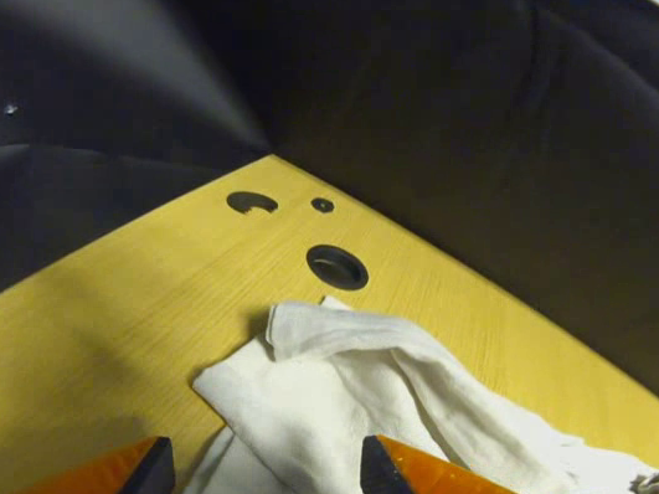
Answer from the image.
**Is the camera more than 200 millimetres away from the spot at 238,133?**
yes

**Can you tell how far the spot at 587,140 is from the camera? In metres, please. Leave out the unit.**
0.27

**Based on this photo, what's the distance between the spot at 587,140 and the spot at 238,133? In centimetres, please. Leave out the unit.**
36

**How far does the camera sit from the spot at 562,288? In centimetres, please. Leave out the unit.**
39

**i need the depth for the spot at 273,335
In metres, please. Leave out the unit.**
0.20

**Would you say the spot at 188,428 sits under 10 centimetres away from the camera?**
no

